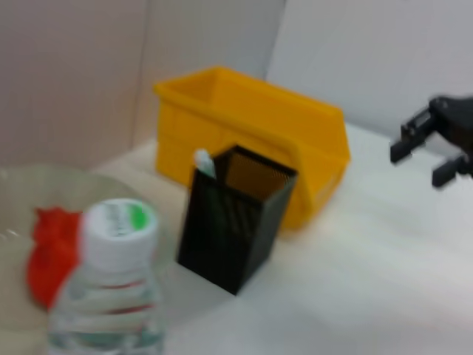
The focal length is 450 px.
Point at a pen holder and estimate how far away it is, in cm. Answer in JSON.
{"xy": [237, 207], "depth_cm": 37.0}
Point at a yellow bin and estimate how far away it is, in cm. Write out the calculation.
Position in the image: (307, 125)
Opposite edges: (159, 109), (340, 178)
Apparent size = sqrt((340 - 159)**2 + (178 - 109)**2) = 194 px
Physical size ~ 23.3 cm
Distance from the camera = focal length * physical size / apparent size = 450 * 23.3 / 194 = 54.0 cm
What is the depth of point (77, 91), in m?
0.478
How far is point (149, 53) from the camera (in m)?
0.557
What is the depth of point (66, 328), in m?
0.203
